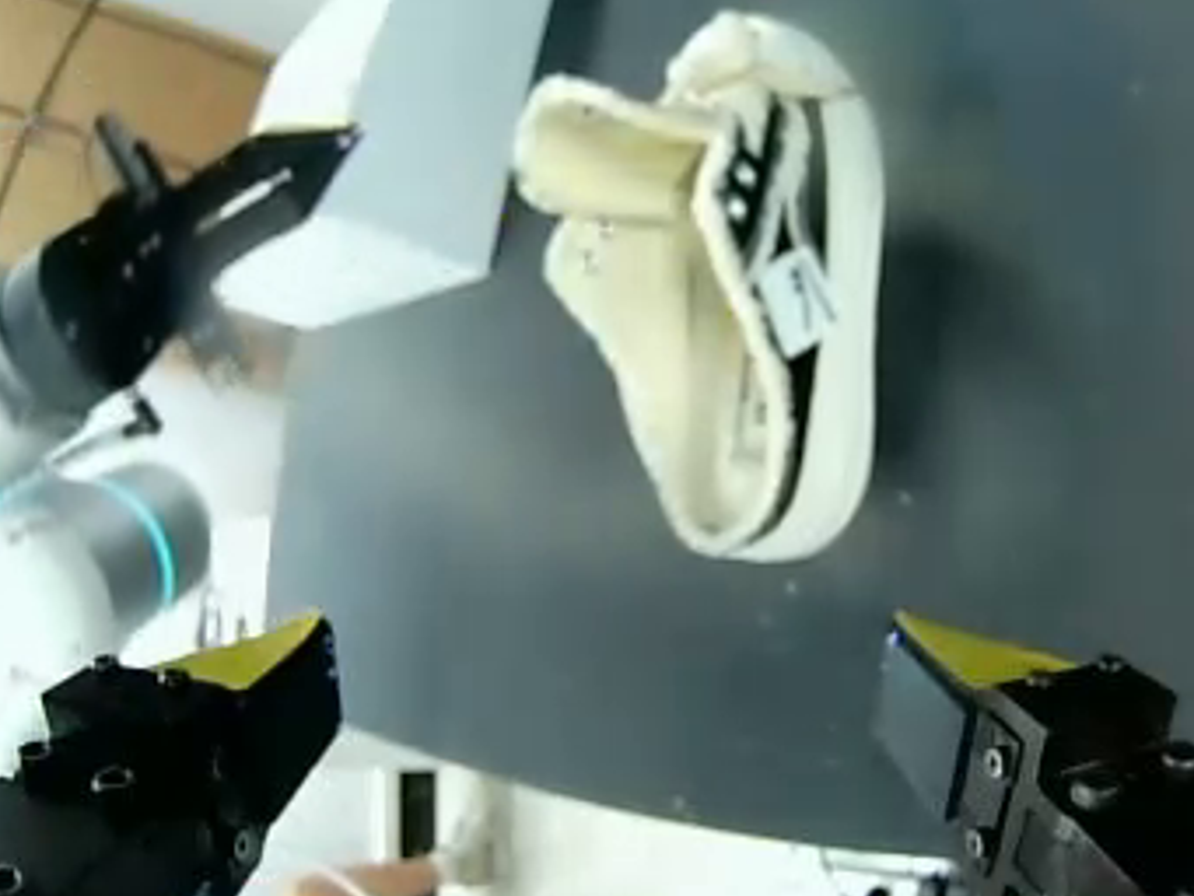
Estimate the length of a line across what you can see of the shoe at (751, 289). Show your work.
Physical size ≈ 12.4 cm
Endpoints: (601, 345), (880, 242)
Size in pixels = √((880 − 601)² + (345 − 242)²) = 297 px
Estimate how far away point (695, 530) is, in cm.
28.0
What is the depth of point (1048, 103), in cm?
25.5
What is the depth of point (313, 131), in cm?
26.6
